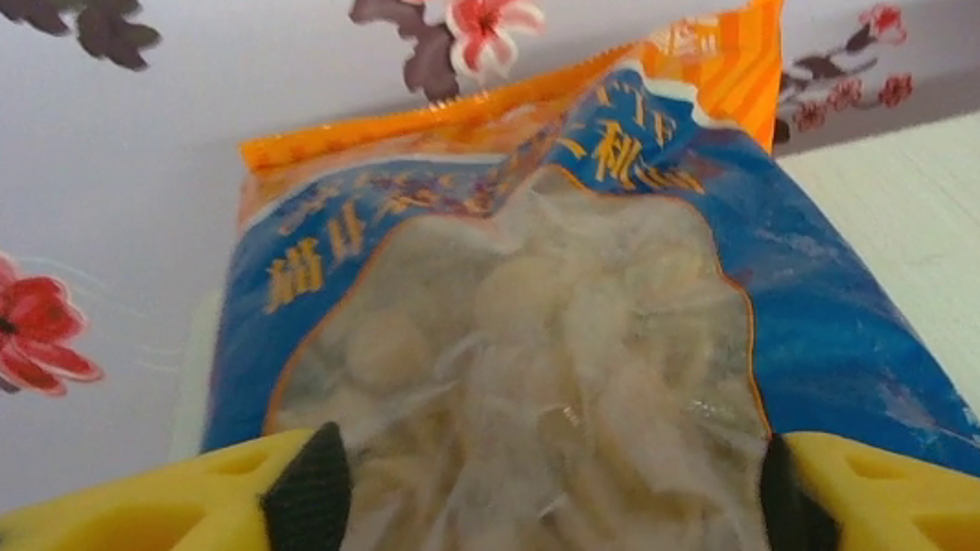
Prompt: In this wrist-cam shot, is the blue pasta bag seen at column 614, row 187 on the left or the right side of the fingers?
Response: right

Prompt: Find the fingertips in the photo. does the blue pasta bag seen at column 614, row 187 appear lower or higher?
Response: higher

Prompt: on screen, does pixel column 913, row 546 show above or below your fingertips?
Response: below

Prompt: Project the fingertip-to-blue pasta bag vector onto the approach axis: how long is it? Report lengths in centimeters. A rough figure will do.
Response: 7

